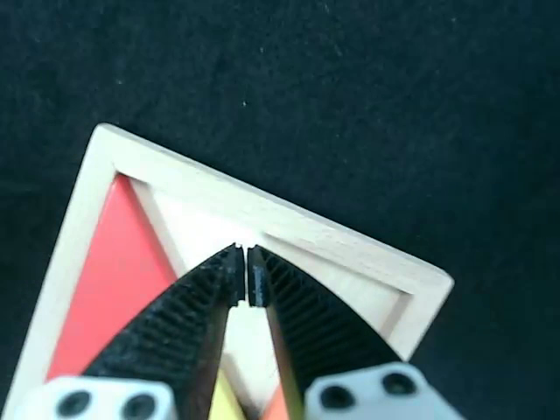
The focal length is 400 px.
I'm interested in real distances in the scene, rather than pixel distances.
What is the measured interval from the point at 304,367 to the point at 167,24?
4.10 inches

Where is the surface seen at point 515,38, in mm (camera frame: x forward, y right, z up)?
(123, 75, 51)

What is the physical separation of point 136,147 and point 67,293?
0.06 metres

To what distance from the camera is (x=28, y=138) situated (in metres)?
0.13

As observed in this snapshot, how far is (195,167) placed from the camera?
128 mm

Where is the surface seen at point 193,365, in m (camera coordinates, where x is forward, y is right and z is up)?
(0.083, -0.017, -0.034)

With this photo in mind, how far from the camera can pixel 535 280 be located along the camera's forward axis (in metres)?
0.14

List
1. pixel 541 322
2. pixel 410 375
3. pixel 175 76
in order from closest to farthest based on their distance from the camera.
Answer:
1. pixel 410 375
2. pixel 175 76
3. pixel 541 322

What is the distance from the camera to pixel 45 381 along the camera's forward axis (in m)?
0.14

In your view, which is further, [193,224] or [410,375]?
[193,224]

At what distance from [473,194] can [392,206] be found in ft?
0.09

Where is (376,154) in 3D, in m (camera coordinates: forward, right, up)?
(0.132, 0.034, 0.017)

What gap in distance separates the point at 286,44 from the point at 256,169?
40mm

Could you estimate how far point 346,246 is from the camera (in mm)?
138

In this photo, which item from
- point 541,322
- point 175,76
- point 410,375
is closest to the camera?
point 410,375

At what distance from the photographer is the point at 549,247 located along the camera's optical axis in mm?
142

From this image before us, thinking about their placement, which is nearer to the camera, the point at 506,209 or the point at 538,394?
the point at 506,209

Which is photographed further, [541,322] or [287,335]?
[541,322]

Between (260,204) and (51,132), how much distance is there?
0.07 meters

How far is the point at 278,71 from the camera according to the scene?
0.12 m

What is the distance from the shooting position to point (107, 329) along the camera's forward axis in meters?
0.14

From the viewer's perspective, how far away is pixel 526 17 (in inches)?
4.79

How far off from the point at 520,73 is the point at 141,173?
0.408 feet
